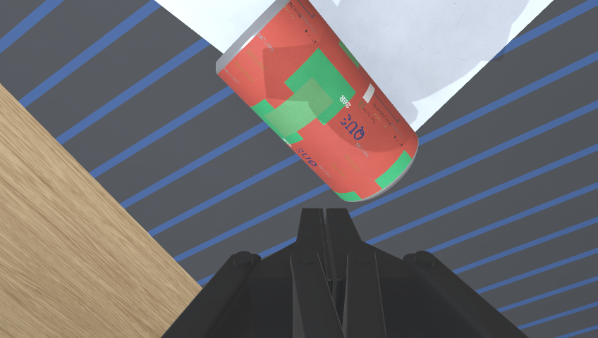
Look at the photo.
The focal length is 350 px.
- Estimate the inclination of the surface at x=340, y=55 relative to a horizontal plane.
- 62°
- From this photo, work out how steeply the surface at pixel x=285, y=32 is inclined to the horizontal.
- 29°
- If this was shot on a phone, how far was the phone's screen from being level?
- 28°
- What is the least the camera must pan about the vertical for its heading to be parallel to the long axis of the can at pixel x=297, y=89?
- 46°
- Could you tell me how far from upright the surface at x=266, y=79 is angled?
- 77°
